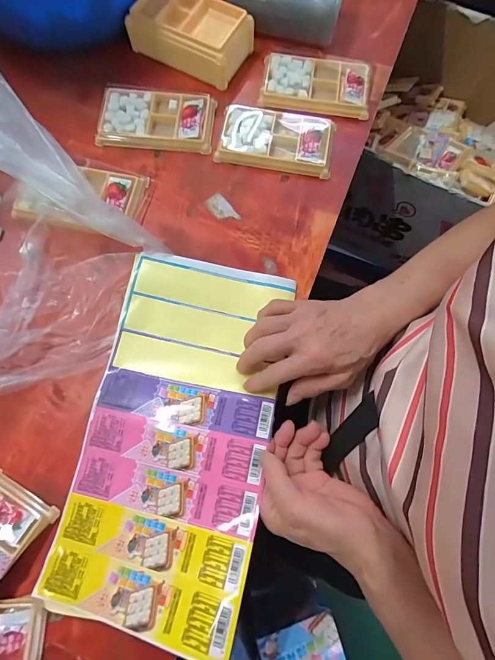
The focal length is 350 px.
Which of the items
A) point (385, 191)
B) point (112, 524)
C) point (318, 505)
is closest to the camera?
point (318, 505)

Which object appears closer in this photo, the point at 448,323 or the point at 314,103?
the point at 448,323

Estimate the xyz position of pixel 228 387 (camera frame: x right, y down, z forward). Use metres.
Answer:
(-0.019, 0.058, 0.352)

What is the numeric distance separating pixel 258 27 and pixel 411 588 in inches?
24.42

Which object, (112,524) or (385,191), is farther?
(385,191)

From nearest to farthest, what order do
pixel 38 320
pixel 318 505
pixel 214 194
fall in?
1. pixel 318 505
2. pixel 38 320
3. pixel 214 194

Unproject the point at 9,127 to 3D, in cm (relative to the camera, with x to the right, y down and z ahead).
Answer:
(-25.0, -21.2, 37.0)

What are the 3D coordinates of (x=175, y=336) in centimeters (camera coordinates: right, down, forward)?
(-7.5, 0.7, 37.0)

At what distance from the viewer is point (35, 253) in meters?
0.377

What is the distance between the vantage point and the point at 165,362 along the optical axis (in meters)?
0.362

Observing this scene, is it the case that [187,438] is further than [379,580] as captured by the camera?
Yes

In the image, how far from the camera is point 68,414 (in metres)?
0.346

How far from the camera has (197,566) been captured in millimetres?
293

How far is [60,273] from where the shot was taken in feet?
1.247

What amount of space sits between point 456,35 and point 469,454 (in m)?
0.842

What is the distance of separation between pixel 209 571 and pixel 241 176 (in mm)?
405

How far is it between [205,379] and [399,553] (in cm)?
21.5

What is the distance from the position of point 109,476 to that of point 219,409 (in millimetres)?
120

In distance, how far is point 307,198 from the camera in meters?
0.415

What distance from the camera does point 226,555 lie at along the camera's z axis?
293 mm

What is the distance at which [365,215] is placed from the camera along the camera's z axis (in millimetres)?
703

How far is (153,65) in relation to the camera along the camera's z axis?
0.469 m

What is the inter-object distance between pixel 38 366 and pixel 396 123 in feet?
2.529
